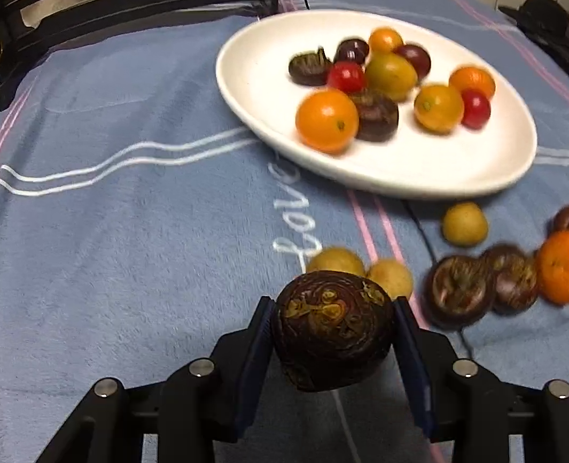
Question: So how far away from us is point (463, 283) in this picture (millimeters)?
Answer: Roughly 133 millimetres.

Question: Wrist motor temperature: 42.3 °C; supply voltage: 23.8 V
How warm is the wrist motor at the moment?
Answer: 42.3 °C

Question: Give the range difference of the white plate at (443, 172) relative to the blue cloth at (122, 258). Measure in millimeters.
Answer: Roughly 35 millimetres.

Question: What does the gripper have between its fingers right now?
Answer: It is holding a round, dark brown object that looks like a fruit.

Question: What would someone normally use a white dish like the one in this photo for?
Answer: It is normally used for holding or serving food.

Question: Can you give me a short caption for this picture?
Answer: Robot gripper sorting small colorful fruits

